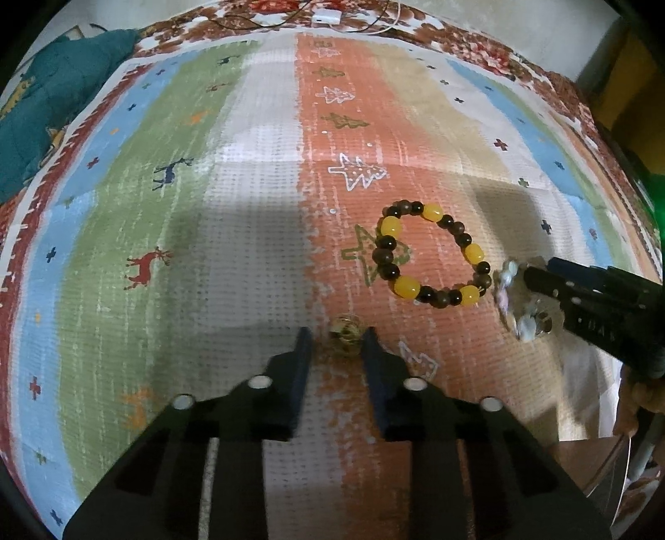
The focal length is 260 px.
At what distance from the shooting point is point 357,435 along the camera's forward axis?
104 millimetres

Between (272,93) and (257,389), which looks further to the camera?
(272,93)

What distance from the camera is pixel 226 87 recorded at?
8.58 inches

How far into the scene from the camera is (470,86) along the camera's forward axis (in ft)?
1.052

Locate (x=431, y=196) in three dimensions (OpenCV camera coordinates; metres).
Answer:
(0.071, -0.058, 0.177)

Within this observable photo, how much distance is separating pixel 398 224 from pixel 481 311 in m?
0.077

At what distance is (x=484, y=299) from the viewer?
146 mm

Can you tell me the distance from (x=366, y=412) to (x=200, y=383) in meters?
0.082

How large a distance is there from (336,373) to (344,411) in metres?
0.019

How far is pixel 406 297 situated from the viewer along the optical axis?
138 millimetres

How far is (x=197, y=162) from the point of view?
0.531 feet

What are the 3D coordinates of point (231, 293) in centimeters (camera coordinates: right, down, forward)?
(-5.5, 1.0, 12.6)

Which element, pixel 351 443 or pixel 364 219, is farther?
pixel 364 219

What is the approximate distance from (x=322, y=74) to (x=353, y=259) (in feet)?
0.869

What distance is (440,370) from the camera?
0.124 metres

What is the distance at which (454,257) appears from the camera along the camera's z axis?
0.156 m

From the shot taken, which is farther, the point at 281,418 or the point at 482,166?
the point at 482,166

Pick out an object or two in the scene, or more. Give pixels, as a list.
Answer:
- teal cloth [54, 104]
- small gold openwork bead ring [346, 334]
- pastel bracelet [513, 300]
